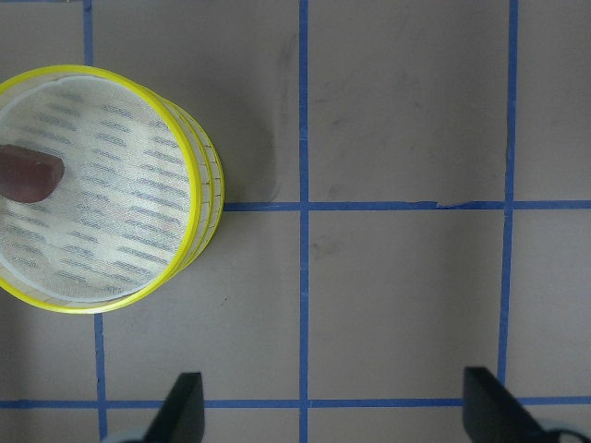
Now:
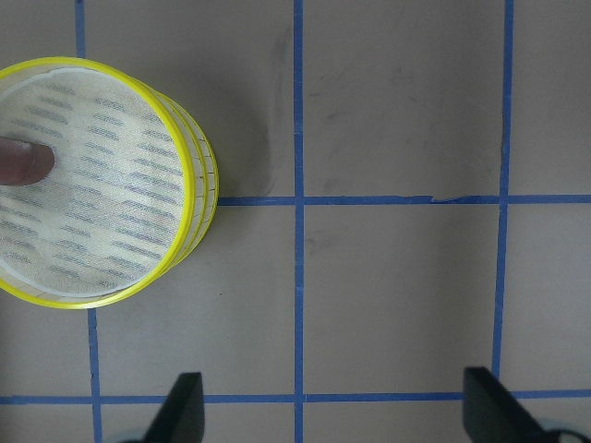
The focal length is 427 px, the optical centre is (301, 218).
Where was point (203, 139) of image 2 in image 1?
[209, 146]
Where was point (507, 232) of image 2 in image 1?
[512, 237]
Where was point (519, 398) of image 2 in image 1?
[524, 403]
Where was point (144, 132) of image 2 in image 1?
[151, 139]
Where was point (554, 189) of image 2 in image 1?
[560, 195]
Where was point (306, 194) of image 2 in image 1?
[311, 199]
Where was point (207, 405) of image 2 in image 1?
[210, 409]
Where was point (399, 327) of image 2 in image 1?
[404, 332]
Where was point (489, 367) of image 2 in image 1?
[494, 372]
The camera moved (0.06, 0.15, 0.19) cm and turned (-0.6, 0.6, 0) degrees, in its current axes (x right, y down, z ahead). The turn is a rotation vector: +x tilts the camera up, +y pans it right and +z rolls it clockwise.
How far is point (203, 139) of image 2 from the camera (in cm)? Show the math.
In image 1: (209, 146)
Lens distortion: small
Without the rotation = (209, 146) rotated by (0.6, -0.6, 0) degrees = (204, 141)
Disparity in y = 141 − 139 = 2 px, too small to triangulate
Estimated depth ≈ 45.9 cm
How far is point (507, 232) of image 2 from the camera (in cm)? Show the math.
In image 1: (512, 237)
Lens distortion: small
Without the rotation = (512, 237) rotated by (0.6, -0.6, 0) degrees = (506, 232)
Disparity in x = 506 − 507 = -1 px, too small to triangulate
Estimated depth ≈ 49.6 cm
